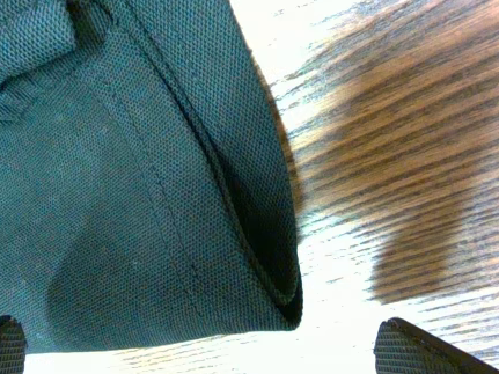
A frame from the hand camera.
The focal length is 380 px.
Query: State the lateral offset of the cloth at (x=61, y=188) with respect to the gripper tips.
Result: 4.3 centimetres to the left
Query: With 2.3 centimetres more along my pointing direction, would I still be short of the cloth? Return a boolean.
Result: true
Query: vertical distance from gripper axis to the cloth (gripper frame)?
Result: 2.6 centimetres up
